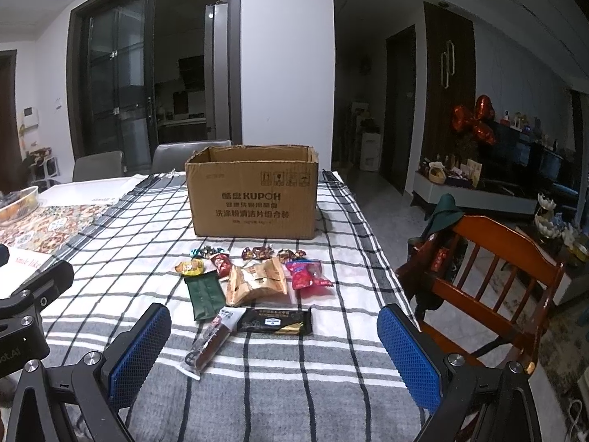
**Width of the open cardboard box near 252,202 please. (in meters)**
0.233

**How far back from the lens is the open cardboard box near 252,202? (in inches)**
17.5

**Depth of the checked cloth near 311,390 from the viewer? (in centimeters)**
21.8

